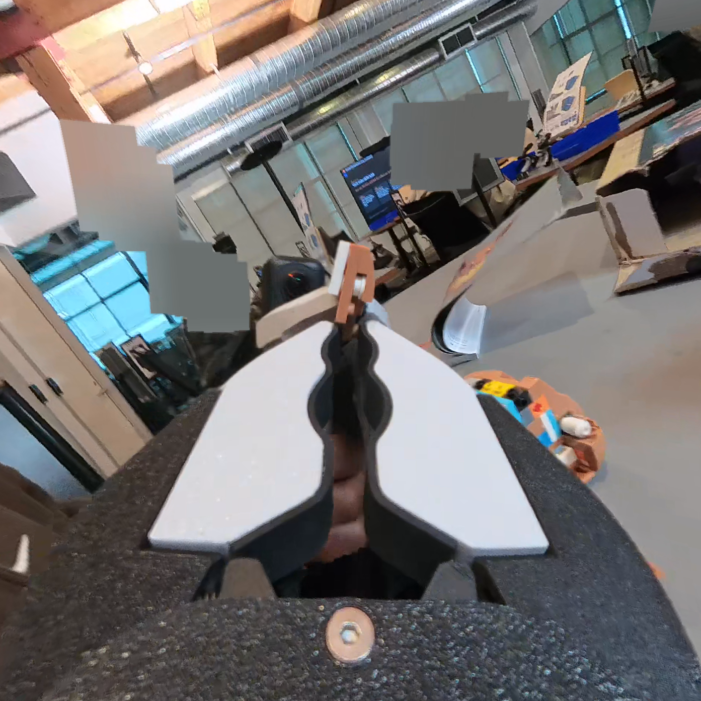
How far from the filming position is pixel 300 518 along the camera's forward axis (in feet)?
0.225

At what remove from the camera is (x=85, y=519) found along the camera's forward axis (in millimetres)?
66

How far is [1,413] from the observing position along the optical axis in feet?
2.000

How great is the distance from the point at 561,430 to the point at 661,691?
0.158 metres

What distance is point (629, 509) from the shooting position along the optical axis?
0.169 m

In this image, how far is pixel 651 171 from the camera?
1.480 feet

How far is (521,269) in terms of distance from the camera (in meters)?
0.537

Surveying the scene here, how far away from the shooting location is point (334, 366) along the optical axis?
4.91 inches

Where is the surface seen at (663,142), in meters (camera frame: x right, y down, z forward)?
(0.294, -0.195, 0.380)

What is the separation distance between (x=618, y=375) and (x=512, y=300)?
8.79 inches

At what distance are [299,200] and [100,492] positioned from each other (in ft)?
7.831

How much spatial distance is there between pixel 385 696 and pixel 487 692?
0.012m

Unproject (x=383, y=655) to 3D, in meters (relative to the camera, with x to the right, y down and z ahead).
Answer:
(0.004, 0.036, 0.048)

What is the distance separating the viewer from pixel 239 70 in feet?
14.012

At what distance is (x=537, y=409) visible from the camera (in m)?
0.188

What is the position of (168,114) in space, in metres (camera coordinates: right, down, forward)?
(-1.854, -2.405, 4.165)
